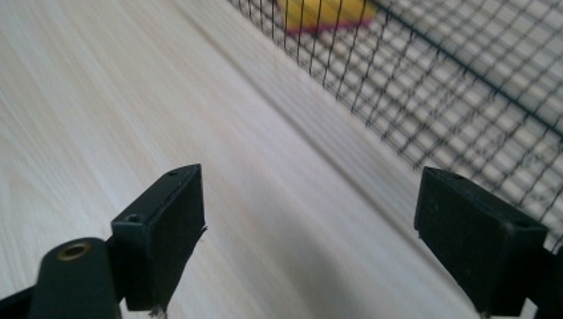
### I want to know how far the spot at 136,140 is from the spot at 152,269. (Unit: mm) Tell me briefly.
The Euclidean distance from the spot at 136,140 to the spot at 152,269 measures 137 millimetres.

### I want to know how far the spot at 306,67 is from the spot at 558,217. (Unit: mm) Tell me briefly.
The Euclidean distance from the spot at 306,67 to the spot at 558,217 measures 176 millimetres.

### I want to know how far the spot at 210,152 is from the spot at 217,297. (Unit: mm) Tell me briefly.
The Euclidean distance from the spot at 210,152 to the spot at 217,297 measures 82 millimetres.

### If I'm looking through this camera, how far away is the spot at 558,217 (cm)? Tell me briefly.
The spot at 558,217 has a depth from the camera of 16.2 centimetres.

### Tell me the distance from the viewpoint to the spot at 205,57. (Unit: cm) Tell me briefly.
The camera is separated from the spot at 205,57 by 20.8 centimetres.

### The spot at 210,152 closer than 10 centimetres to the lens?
no

